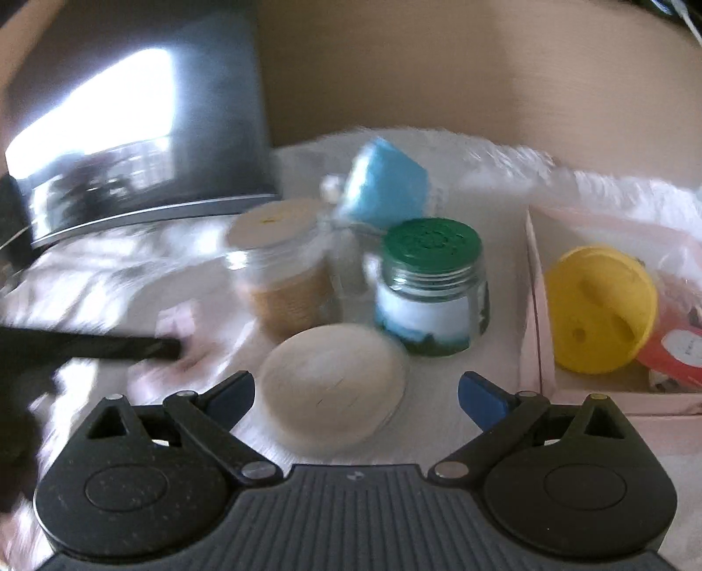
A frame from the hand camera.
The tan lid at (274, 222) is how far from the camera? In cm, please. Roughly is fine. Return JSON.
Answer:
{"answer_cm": 22}
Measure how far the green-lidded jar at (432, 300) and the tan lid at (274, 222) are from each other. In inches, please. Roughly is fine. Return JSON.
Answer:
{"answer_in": 5}
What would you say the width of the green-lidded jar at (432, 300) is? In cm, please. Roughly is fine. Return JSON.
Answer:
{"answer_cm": 7}
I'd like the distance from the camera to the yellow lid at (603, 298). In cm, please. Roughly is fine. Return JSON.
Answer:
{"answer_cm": 19}
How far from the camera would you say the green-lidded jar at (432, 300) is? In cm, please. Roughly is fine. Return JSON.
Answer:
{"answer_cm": 19}
